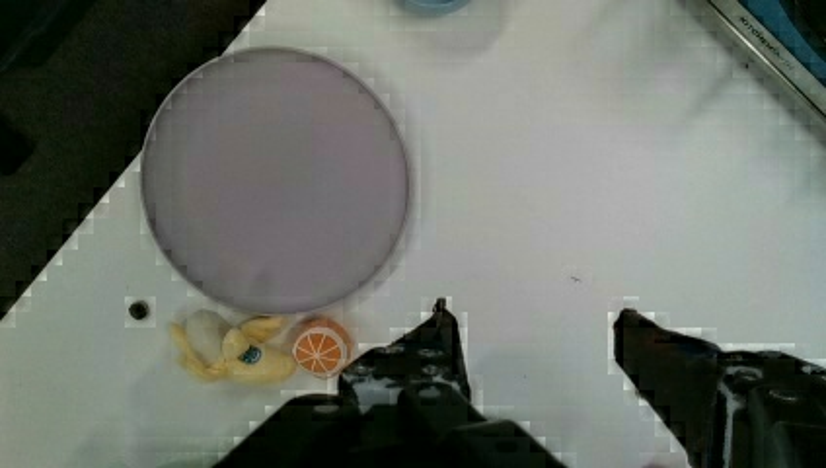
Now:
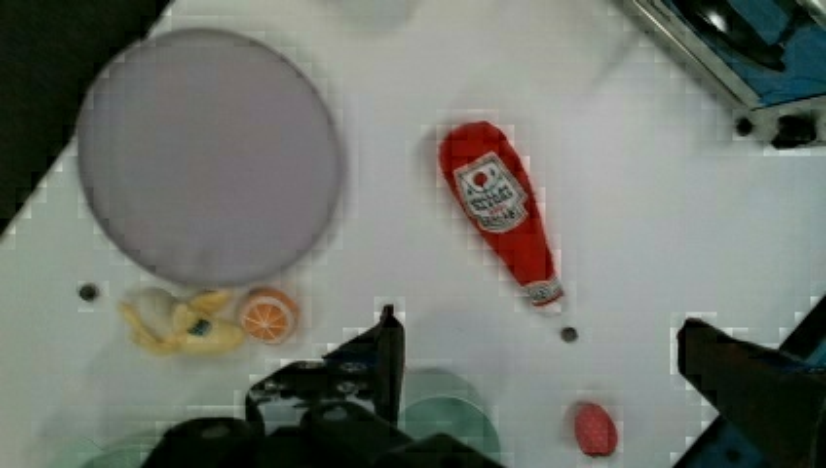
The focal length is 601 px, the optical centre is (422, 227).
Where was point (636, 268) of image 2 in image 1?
[489, 184]
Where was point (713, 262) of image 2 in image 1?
[565, 182]
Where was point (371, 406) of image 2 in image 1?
on the gripper
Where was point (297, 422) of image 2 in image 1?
on the gripper
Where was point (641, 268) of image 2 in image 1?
[495, 184]
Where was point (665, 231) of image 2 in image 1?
[521, 148]
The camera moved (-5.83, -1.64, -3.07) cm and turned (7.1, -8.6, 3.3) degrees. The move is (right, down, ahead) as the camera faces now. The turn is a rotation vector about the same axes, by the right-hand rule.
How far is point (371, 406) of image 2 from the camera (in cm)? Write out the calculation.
Match in image 1: it moves with the camera, so can't triangulate
Estimated depth ≈ 11.0 cm
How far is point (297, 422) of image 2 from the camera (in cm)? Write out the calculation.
Match in image 1: it moves with the camera, so can't triangulate
Estimated depth ≈ 10.7 cm
